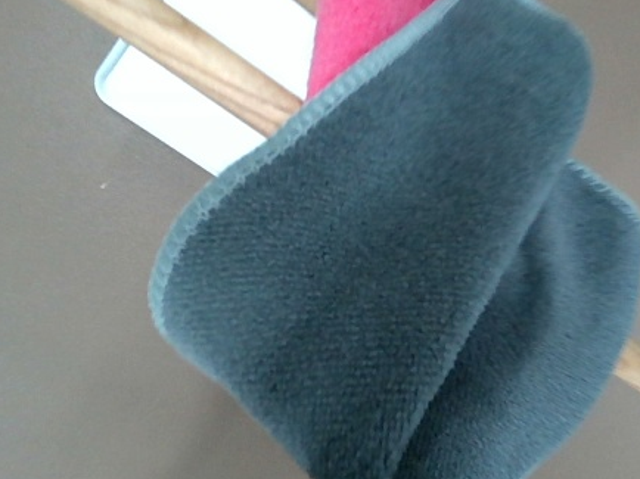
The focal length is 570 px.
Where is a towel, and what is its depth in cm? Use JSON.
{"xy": [406, 280], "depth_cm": 13.6}
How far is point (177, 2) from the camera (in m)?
0.253
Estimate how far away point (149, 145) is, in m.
0.264
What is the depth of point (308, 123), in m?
0.134
